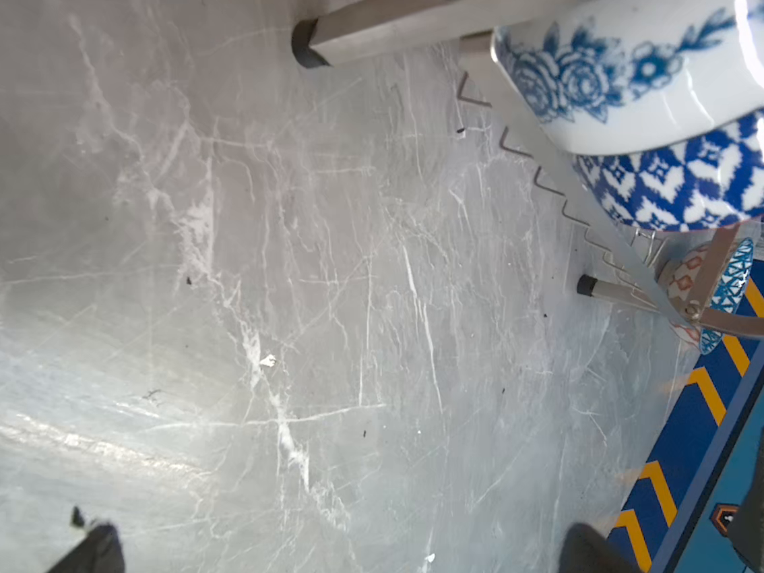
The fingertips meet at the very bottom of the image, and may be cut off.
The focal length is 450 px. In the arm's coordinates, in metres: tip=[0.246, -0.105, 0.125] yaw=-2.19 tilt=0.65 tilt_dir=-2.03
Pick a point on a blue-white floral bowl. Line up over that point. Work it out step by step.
Blue-white floral bowl: pixel (745, 170)
Spot straight below the gripper: (164, 342)
Gap right in the picture ≈ 0.160 m
Gap up in the picture ≈ 0.063 m
Picture right, in the arm's axes = (cos(yaw), sin(yaw)) = (cos(-2.19), sin(-2.19)) = (-0.580, -0.814)
Picture up, in the arm's axes = (-sin(yaw), cos(yaw)) = (0.814, -0.580)
Move = gap right × picture right + gap up × picture up = 0.160 × (-0.580, -0.814) + 0.063 × (0.814, -0.580) = (-0.042, -0.167) m
Target = tip + move = (0.246, -0.105) + (-0.042, -0.167) = (0.204, -0.272) m
Length of the move = √((-0.042)² + (-0.167)²) = 0.172 m
Lined up already (within 0.02 m)? 0.172 ≥ 0.02, so no
